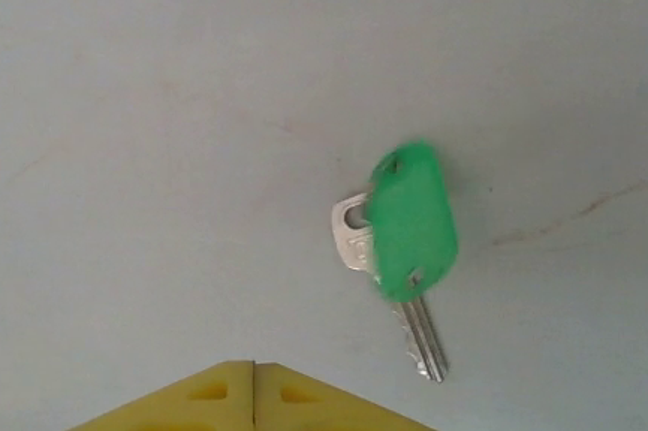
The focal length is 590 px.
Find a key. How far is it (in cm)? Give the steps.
Location: (413, 219)
Edge pixels: (378, 164), (434, 381)
Size in pixels = sqrt((434 - 378)^2 + (381 - 164)^2) = 224 px
True size: about 5.9 cm
Distance from the camera = focal length * true size / size in pixels = 590 * 5.9 / 224 = 15.5 cm
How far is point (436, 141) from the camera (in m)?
0.151
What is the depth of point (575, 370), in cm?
13.8
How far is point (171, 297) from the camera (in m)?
0.192
